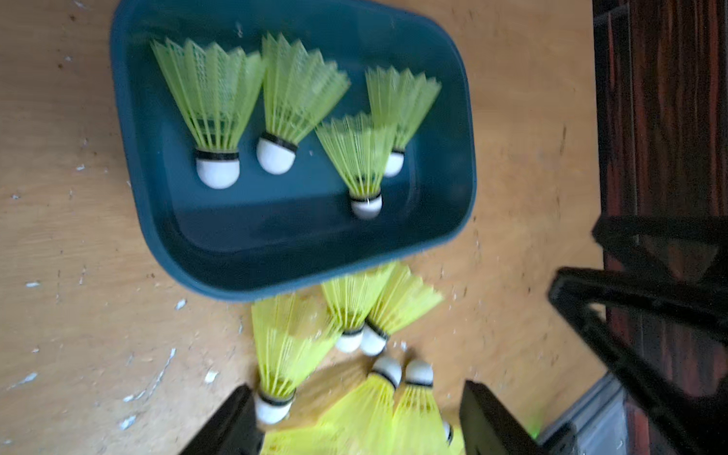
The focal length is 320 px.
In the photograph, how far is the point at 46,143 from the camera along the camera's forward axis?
0.171 m

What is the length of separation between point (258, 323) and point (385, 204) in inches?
5.91

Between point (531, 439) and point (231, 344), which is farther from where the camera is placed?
point (231, 344)

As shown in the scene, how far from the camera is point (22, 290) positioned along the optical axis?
0.556 feet

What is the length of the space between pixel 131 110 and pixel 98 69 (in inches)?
3.01

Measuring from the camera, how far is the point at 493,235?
418mm

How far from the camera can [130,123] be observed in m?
0.141

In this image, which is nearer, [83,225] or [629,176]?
[83,225]

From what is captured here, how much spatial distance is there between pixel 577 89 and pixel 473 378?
46.6cm

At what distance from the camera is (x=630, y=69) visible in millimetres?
574

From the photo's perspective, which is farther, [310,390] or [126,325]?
[310,390]

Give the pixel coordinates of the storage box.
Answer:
(230,267)

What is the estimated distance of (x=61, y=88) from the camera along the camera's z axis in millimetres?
174

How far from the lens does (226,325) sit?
0.233 m

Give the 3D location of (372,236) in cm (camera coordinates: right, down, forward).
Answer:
(0.7, 0.7, 27.8)

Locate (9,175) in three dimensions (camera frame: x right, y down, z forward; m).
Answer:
(-0.189, -0.026, 0.164)

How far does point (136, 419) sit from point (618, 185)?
2.467 feet

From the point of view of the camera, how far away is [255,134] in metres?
0.234
